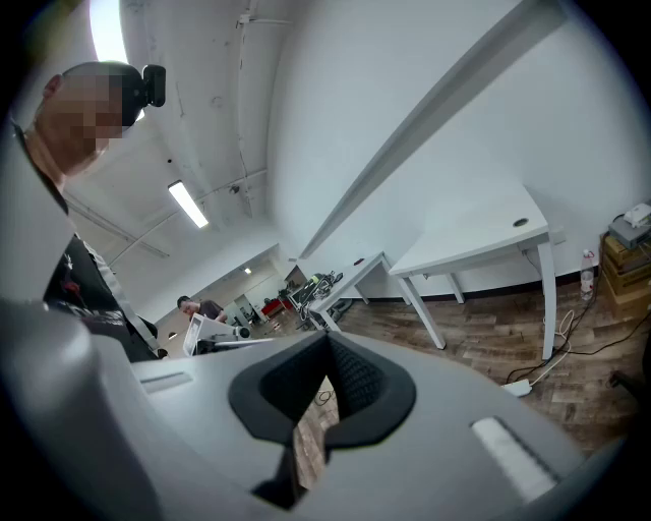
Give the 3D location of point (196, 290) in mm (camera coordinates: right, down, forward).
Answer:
(-2947, 758, 2760)

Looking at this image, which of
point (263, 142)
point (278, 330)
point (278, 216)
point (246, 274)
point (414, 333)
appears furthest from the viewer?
point (246, 274)

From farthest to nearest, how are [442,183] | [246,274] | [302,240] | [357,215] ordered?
[246,274] > [302,240] > [357,215] > [442,183]

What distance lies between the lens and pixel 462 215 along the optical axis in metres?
0.818

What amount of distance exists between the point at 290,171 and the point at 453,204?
1.930 m

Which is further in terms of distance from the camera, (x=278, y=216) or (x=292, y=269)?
(x=292, y=269)

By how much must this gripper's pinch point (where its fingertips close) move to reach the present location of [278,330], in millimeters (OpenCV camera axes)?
(-1460, 2084, 3969)

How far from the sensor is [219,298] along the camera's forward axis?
4.490 m

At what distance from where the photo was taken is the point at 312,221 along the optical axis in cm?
215.2

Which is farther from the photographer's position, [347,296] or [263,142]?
[347,296]

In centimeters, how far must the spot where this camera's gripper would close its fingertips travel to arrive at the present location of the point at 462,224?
100.3

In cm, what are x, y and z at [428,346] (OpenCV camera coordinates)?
(77.7, 69.9, 96.6)

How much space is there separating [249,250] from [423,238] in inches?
138.41

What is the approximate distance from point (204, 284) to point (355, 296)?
3267 millimetres

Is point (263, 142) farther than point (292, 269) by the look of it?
No

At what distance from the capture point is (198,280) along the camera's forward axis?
9.272 ft

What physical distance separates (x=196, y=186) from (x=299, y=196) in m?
1.757

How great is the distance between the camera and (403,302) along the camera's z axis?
1.757 meters

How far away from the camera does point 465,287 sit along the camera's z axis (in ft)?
3.359

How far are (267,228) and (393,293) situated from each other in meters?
3.229

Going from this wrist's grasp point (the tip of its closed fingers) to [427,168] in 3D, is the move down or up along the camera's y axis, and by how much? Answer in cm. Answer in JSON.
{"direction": "up", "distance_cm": 66.3}

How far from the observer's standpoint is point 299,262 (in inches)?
152.08

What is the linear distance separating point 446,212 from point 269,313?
5.299 metres

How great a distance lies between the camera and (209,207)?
2479 mm

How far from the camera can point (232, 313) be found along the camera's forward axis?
4.581 m

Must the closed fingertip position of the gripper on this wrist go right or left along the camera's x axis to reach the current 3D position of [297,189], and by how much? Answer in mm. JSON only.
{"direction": "left", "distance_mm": 433}

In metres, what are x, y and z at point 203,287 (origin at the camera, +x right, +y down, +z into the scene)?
(-2.787, 0.689, 2.834)
